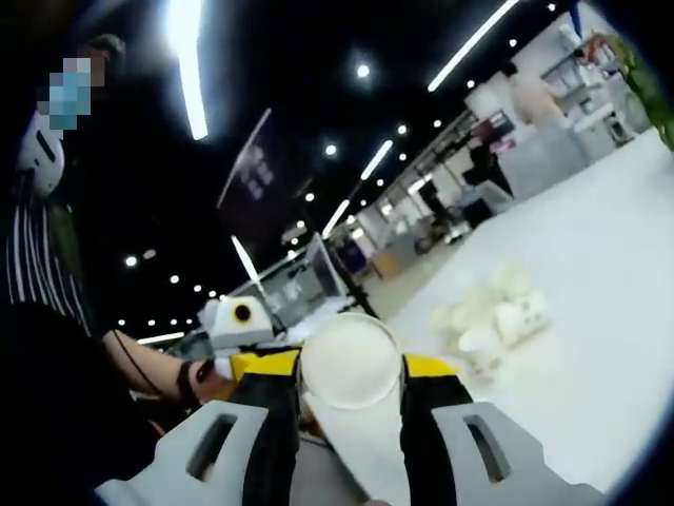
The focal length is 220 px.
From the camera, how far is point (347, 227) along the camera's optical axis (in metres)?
6.31

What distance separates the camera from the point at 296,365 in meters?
0.09

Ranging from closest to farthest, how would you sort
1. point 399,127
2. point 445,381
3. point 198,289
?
point 445,381 → point 399,127 → point 198,289

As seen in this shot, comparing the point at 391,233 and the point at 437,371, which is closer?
the point at 437,371

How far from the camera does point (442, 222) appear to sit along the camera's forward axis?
5.16 meters

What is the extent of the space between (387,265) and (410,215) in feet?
5.26

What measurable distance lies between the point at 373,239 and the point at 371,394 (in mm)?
6241

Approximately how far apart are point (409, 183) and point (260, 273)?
4.91 metres

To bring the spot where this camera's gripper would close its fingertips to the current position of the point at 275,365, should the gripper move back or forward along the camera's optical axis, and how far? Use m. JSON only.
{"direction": "back", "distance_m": 0.041}

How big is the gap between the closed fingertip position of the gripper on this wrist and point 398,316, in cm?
66.8

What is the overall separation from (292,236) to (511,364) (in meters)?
6.29

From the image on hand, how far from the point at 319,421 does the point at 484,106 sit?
223.83 inches

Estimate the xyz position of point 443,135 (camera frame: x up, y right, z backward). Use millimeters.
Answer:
(3175, 2501, -4858)

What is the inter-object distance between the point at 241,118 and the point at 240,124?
0.319 ft

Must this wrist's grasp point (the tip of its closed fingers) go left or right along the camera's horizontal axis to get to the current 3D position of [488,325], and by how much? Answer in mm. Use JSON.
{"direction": "right", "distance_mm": 180}

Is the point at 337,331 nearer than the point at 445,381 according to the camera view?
No

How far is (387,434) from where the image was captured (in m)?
0.26

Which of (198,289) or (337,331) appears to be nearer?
(337,331)

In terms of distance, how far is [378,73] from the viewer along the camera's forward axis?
8.415ft

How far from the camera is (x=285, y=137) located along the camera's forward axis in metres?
0.65

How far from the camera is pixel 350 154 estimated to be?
4.34 metres

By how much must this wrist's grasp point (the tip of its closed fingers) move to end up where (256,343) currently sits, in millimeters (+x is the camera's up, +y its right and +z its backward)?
(-53, -127, -123)

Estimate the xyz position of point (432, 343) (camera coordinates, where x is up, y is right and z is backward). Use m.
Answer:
(-0.194, 0.189, -0.452)

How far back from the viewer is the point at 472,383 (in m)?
0.26

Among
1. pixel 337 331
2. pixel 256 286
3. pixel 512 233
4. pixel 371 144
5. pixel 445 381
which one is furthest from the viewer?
pixel 256 286

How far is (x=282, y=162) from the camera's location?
0.70 m

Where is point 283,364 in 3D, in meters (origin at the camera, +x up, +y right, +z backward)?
(-0.048, -0.029, -0.089)
